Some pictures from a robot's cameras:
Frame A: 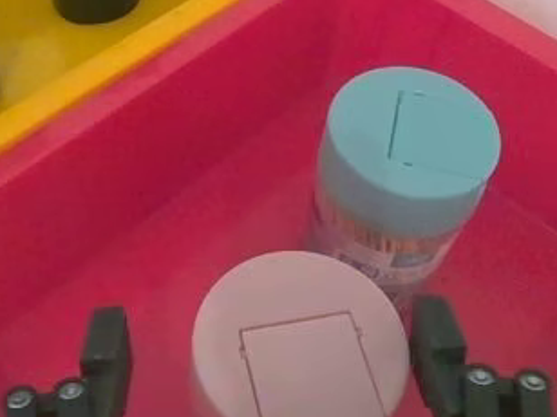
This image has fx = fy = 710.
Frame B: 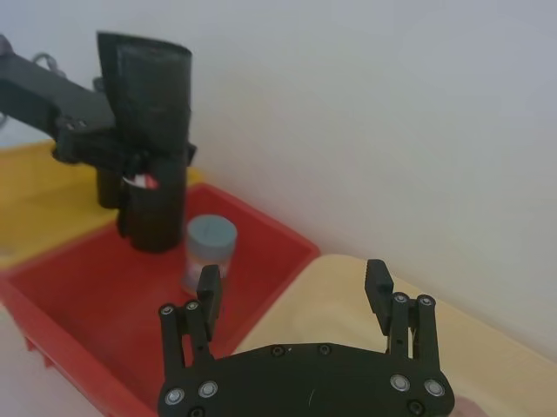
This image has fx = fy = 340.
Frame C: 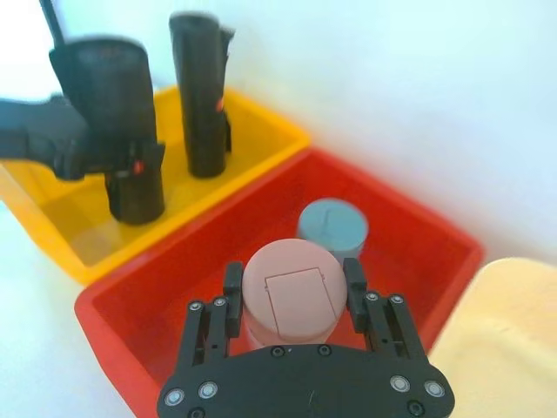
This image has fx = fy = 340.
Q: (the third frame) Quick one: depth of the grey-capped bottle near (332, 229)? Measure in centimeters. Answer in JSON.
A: {"answer_cm": 24.2}
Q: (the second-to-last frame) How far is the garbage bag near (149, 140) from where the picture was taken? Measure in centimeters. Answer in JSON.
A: {"answer_cm": 23.1}
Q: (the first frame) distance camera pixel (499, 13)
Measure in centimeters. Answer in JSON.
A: {"answer_cm": 25.9}
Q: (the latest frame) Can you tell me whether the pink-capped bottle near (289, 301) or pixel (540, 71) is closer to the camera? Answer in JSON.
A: {"answer": "pink-capped bottle near (289, 301)"}
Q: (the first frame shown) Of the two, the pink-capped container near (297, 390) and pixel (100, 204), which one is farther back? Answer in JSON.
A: {"answer": "pixel (100, 204)"}
